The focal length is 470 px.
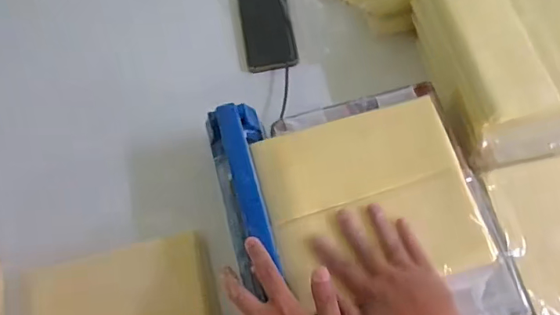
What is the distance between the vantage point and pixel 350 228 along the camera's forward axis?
49.8 centimetres

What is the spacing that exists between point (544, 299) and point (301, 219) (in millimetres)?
267

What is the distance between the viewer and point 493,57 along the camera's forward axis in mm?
536

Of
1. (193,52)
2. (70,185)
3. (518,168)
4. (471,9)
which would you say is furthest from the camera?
(193,52)

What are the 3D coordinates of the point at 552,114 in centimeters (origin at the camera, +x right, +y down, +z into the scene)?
(30.6, -4.8, 51.0)

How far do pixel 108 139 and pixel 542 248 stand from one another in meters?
0.587

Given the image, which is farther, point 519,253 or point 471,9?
point 471,9

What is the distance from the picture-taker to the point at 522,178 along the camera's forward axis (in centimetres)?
50.8

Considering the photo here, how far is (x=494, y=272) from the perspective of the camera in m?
0.485

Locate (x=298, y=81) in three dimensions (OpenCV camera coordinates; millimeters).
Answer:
(29, -110, 687)

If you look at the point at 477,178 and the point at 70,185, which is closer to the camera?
the point at 477,178

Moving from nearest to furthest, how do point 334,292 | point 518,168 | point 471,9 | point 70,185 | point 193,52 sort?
point 334,292, point 518,168, point 471,9, point 70,185, point 193,52

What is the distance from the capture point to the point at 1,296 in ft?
2.003

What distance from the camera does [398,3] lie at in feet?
2.249

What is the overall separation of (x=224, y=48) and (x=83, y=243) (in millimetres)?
366

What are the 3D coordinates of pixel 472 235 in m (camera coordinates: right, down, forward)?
(0.209, 0.084, 0.497)

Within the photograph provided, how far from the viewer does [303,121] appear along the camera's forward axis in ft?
1.879

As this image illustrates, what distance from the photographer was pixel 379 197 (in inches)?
20.10

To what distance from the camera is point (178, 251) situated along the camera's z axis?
0.580 m

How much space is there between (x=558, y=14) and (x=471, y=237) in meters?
0.304

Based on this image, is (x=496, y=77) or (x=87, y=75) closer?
(x=496, y=77)

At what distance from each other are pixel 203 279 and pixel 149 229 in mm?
139

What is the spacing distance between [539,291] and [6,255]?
647 mm
